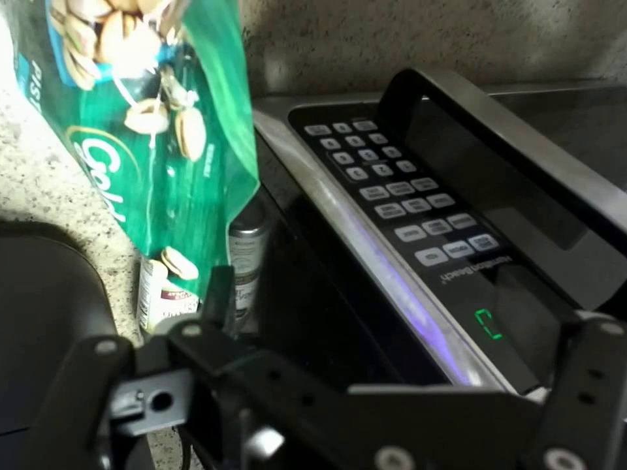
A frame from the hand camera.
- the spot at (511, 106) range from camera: 16.4 inches
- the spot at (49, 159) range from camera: 12.0 inches
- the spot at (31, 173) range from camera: 12.0 inches
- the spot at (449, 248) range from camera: 10.1 inches
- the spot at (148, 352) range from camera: 4.4 inches
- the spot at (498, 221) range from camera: 11.3 inches
